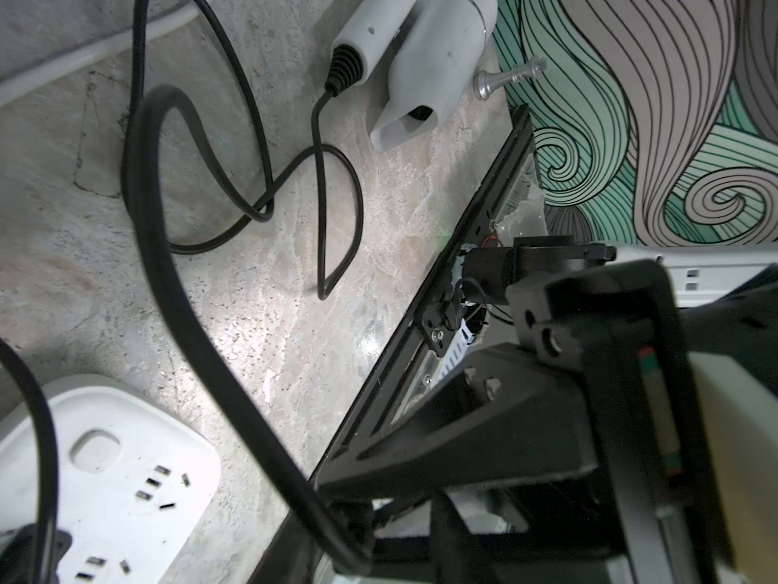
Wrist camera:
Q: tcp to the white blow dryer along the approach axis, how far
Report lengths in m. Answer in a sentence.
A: The forward distance from the fingertips along the gripper's axis to the white blow dryer is 0.247 m.
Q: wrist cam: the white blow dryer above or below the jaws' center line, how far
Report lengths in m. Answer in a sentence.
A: Looking through the wrist camera, the vertical separation between the gripper's forward line and the white blow dryer is 0.125 m up.
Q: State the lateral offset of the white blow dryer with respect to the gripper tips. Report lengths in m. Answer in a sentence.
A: Laterally, the white blow dryer lies away from the gripper tips by 0.045 m to the right.
